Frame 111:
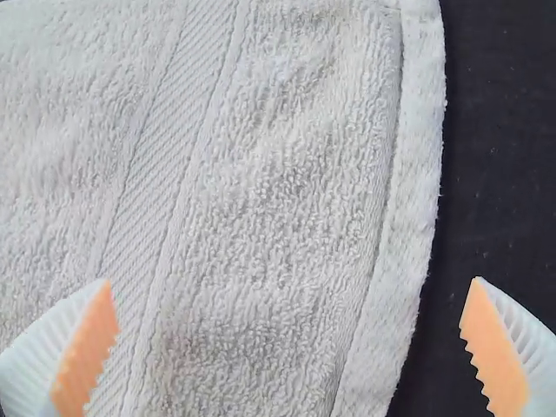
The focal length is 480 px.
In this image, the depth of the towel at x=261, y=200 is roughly one hundred forty-one millimetres.
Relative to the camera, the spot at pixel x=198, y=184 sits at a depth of one hundred forty-five millimetres.
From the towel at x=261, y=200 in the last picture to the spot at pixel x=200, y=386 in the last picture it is fifty-eight millimetres.
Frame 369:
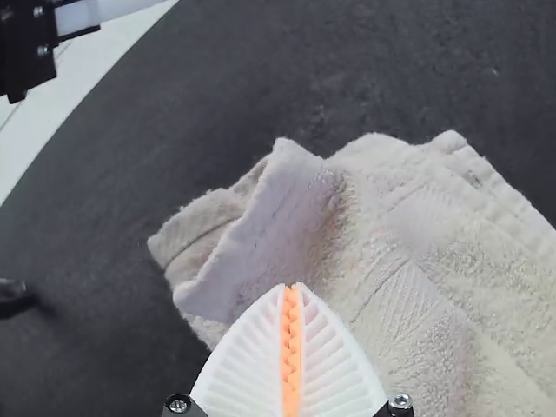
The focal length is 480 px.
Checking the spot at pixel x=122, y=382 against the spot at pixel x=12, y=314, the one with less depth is the spot at pixel x=122, y=382.
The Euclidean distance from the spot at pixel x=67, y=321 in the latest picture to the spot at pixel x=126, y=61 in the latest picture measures two hundred sixty-six millimetres.
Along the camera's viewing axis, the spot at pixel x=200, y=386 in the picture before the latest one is one hundred thirty-one millimetres out.
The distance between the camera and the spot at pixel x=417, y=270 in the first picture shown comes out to one hundred thirty millimetres.
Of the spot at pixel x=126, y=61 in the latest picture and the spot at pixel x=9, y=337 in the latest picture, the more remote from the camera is the spot at pixel x=126, y=61 in the latest picture.
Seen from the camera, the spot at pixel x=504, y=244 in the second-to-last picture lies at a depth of one hundred thirty millimetres.
